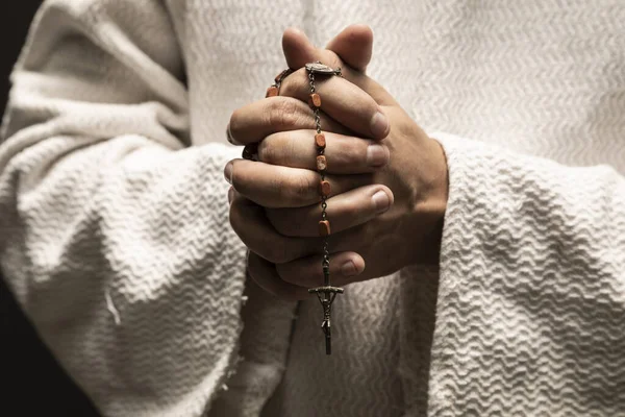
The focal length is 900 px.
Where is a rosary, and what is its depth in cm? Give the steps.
Position in the image: (324, 189)
Opposite edges: (305, 66), (330, 353)
Apparent span = √((330 - 305)² + (353 - 66)²) = 288 px
Physical span ≈ 13.2 cm
Distance from the camera = focal length · physical span / apparent span = 900 · 13.2 / 288 = 41.2 cm
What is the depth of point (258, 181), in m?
0.400
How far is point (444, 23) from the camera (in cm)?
51.7
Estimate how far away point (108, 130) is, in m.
0.563
